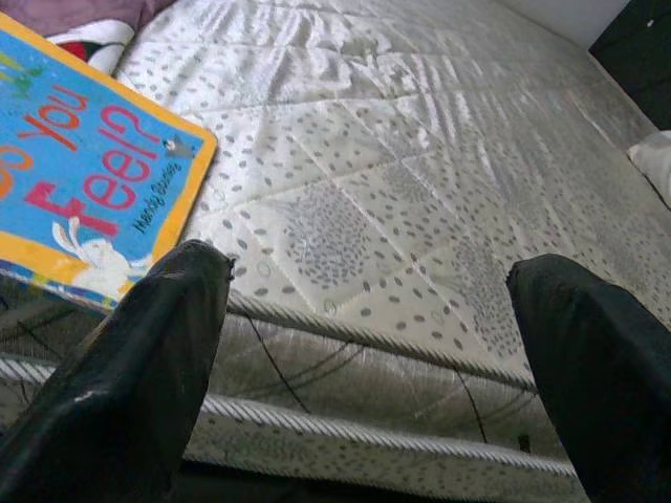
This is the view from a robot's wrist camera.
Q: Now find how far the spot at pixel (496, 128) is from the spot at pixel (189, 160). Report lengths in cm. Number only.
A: 47.9
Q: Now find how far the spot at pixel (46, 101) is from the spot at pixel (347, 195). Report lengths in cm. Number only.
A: 21.7
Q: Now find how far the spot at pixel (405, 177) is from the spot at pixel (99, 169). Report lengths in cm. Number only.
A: 26.9
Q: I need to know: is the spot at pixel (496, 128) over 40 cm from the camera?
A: Yes
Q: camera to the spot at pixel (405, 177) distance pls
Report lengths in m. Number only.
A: 0.421
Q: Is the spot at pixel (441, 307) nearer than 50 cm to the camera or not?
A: Yes
